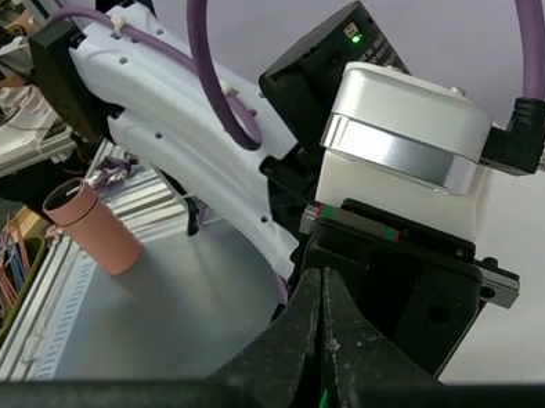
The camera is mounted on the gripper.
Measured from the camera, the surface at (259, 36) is 66.6cm away.
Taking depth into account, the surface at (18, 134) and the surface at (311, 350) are 133.9cm apart.
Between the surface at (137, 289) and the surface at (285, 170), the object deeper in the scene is the surface at (137, 289).
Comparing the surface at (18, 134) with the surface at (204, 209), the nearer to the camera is the surface at (204, 209).
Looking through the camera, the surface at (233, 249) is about 72.3cm away.
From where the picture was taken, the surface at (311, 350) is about 9.3cm away.
